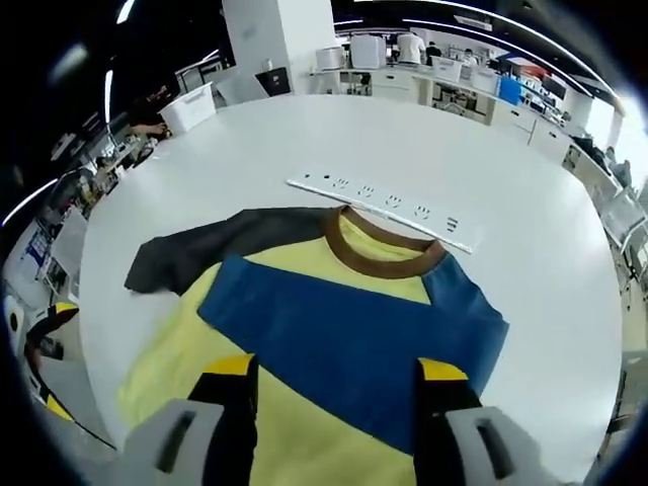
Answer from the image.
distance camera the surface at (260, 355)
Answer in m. Approximately 0.176 m.
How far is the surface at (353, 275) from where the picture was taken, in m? The camera is 0.216 m from the surface at (353, 275).
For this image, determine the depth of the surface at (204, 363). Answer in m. It's roughly 0.174 m from the lens.
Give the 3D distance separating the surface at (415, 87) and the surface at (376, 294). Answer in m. Around 2.220 m, point to point.
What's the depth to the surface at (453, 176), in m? Maybe 0.302 m.
